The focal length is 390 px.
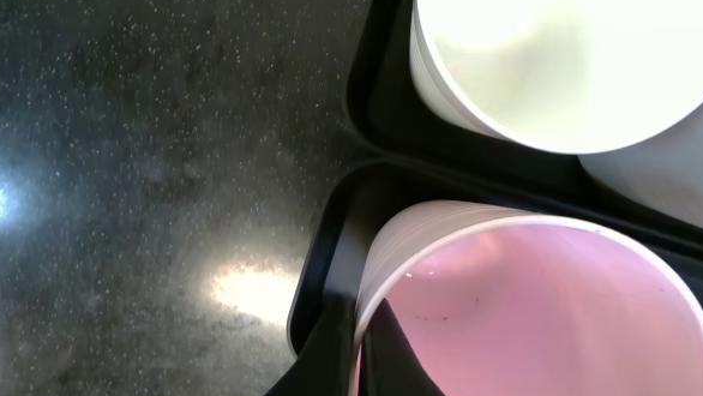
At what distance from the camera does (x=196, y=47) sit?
17.4 cm

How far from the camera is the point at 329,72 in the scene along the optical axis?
6.92 inches

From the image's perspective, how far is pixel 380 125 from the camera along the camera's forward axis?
0.18 metres

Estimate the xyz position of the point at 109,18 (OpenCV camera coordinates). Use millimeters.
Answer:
(-110, -82, 172)

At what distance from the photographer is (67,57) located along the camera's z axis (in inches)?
6.83

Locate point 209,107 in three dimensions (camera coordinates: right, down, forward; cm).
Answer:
(-6.5, -4.2, 17.6)

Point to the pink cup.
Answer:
(526, 309)

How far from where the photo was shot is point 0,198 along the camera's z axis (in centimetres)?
17.9

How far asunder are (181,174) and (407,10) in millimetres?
127

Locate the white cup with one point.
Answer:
[562,57]

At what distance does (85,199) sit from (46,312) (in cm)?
6.0

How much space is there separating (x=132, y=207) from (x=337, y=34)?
0.410ft

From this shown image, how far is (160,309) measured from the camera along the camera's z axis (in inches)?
7.24

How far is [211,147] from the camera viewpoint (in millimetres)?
178

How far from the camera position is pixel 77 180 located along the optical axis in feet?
0.59

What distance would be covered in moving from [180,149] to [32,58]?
3.15 inches
